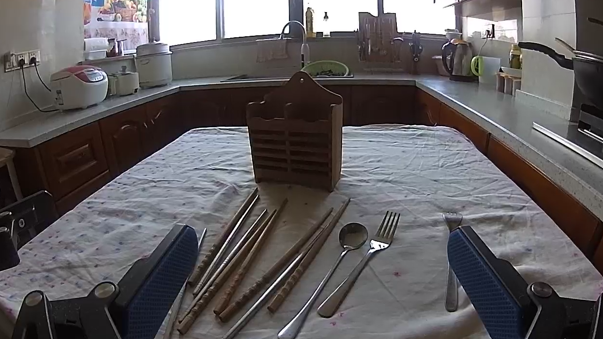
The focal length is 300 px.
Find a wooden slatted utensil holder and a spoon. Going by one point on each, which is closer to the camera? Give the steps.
Wooden slatted utensil holder: at (294, 137), depth ≈ 46.9 cm
Spoon: at (329, 272), depth ≈ 29.2 cm
Depths: 29.2 < 46.9
Closer to the camera: spoon
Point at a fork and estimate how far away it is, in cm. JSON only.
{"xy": [364, 257], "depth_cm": 31.2}
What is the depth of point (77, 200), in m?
0.89
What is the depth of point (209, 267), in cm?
29.3
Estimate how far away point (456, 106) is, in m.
0.93
